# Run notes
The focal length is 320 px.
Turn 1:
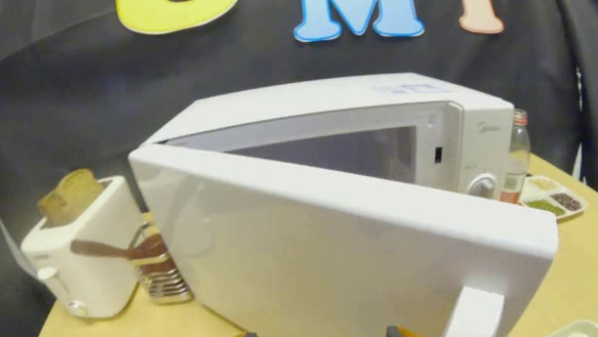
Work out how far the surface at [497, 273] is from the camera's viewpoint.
11.8 cm.
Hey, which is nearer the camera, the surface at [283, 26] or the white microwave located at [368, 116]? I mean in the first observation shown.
The white microwave located at [368, 116].
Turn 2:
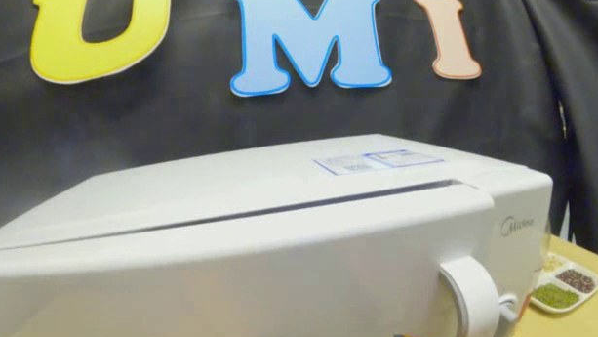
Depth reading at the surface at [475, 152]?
76.5 cm.
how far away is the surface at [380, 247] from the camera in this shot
13.4 cm.
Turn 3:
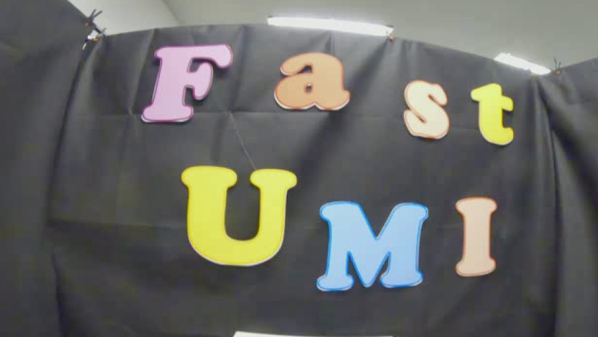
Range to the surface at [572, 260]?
79.8 cm.
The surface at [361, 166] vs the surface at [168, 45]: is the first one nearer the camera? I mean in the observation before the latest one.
Yes.
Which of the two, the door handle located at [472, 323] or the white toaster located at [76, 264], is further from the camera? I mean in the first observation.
The white toaster.
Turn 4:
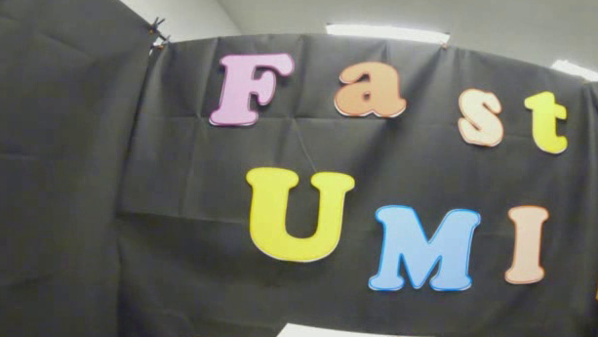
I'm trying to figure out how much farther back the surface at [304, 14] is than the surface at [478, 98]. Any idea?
183.1 cm.
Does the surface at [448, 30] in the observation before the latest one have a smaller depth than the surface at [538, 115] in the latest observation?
No.
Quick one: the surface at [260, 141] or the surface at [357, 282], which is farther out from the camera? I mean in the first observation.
The surface at [260, 141].
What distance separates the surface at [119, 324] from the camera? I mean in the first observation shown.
37.3 cm.
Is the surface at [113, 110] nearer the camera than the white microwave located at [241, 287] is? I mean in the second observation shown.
No.
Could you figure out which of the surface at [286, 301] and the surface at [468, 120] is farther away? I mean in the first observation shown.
The surface at [468, 120].
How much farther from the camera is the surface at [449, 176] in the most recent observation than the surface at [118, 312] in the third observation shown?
20.4 cm.
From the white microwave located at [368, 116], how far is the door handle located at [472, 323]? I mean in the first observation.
25.6 cm.
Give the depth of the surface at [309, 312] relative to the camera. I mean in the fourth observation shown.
94.7 cm.
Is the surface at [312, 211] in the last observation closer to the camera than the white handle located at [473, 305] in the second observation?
No.
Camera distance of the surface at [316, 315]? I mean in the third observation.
91.5 cm.
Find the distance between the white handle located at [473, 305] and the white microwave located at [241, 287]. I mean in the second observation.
11.2 cm.
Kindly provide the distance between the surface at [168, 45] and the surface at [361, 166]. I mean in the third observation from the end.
52.9 cm.
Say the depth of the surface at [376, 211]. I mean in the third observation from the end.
13.9 cm.
